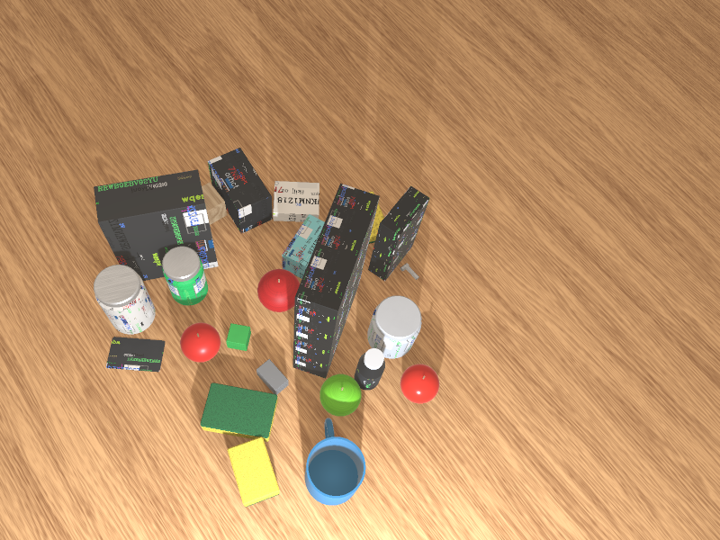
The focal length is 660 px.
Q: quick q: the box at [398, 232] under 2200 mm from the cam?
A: yep
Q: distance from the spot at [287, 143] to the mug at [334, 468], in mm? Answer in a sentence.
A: That's roughly 627 mm.
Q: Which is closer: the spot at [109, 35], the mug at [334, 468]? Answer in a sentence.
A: That's the mug at [334, 468].
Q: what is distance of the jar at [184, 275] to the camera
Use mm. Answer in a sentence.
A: I'd estimate 1026 mm.
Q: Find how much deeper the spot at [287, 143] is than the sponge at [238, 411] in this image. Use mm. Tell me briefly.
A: About 271 mm.
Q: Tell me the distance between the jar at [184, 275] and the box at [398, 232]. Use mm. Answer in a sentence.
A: It's about 341 mm.
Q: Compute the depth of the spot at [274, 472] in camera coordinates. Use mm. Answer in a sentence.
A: The spot at [274, 472] sits about 982 mm away.
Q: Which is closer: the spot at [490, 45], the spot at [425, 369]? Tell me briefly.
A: Looks like the spot at [425, 369].
